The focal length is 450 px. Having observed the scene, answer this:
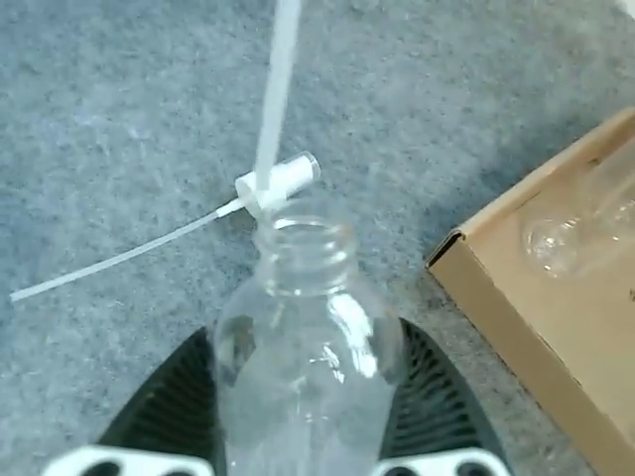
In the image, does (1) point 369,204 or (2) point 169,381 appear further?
(1) point 369,204

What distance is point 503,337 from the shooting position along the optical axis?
0.685 feet

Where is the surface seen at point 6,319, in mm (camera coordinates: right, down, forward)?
(-138, 35, 192)

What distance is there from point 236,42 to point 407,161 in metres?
0.132

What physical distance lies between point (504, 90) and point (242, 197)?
0.197 metres

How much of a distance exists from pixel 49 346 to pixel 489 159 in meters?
0.253

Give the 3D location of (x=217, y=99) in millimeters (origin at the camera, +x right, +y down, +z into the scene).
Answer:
(-65, -81, 262)

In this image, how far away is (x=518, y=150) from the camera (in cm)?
28.3

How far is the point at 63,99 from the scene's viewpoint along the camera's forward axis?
0.244 metres

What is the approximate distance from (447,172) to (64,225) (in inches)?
8.13

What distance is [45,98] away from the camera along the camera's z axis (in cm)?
24.3

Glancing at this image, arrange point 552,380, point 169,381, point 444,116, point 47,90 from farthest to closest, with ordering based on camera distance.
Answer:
1. point 444,116
2. point 47,90
3. point 552,380
4. point 169,381

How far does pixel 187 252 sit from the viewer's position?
8.62 inches

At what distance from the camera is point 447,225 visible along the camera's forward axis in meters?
0.250

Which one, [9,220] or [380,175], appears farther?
[380,175]

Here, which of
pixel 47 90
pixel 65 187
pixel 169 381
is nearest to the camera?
pixel 169 381

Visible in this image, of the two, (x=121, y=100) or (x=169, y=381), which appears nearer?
(x=169, y=381)

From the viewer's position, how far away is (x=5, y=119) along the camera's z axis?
233 millimetres

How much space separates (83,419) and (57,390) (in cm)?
1.7

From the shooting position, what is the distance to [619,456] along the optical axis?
0.606 ft

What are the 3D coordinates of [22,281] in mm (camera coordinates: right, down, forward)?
(-136, 19, 200)

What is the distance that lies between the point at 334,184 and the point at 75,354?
14.9 centimetres

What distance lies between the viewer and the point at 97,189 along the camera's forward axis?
225 mm
